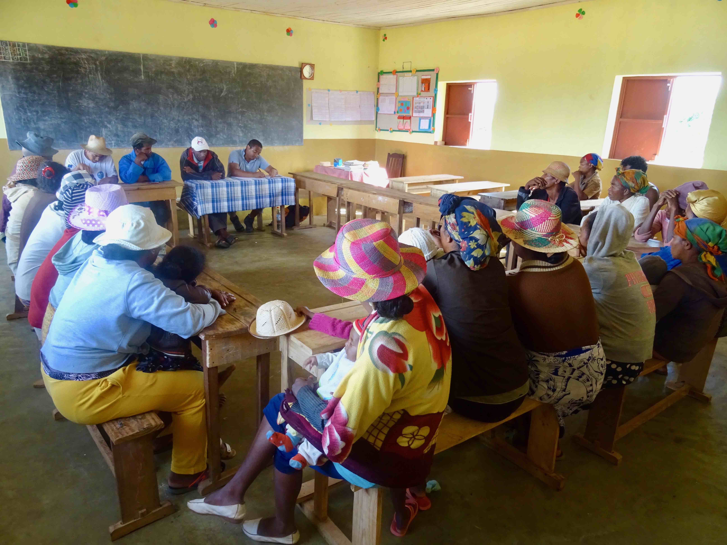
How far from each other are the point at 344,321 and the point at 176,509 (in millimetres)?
971

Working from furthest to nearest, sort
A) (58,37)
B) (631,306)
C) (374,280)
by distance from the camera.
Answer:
(58,37) → (631,306) → (374,280)

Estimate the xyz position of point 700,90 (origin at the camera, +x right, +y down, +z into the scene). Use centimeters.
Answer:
(383, -207, 554)

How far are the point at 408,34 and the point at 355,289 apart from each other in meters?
7.72

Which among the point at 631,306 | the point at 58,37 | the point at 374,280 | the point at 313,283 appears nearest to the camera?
the point at 374,280

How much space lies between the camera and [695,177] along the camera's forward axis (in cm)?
511

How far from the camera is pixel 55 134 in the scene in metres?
5.82

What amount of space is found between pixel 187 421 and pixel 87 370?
0.41 metres

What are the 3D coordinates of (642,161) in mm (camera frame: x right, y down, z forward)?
(2463, -980, 4309)

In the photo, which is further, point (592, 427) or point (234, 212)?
point (234, 212)

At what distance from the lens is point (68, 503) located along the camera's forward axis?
1.85 m

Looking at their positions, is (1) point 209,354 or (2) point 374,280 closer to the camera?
(2) point 374,280

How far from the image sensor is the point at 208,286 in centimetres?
224

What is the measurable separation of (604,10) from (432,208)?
3.25m

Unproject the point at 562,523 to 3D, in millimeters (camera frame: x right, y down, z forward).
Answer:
(760, 957, 1860)

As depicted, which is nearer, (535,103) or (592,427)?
(592,427)

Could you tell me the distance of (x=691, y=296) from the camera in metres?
2.26

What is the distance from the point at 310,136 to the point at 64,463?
21.8 ft

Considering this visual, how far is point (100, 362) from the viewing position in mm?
1695

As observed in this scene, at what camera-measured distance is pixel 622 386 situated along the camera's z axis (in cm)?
212

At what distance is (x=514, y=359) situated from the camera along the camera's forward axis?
1.67 meters

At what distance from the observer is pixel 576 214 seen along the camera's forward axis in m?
4.09

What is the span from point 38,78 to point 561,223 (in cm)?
618
